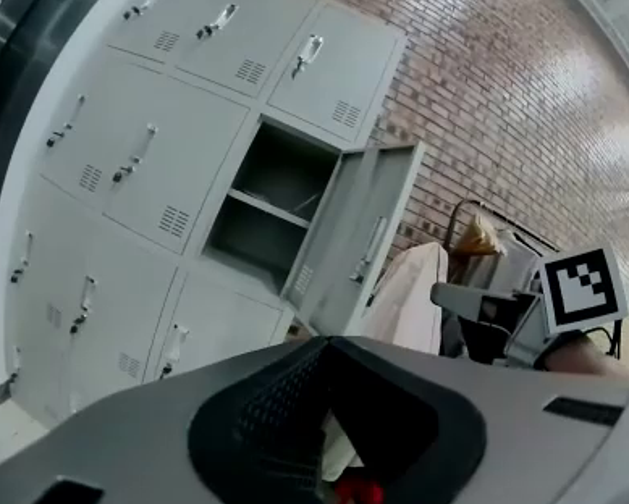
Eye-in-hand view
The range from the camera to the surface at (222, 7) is 19.7 inches.
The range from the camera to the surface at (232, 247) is 37.6 inches.
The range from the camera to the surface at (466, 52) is 41.4 inches.
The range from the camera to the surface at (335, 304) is 18.1 inches.
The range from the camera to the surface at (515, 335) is 6.5 inches.
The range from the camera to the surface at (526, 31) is 43.2 inches.
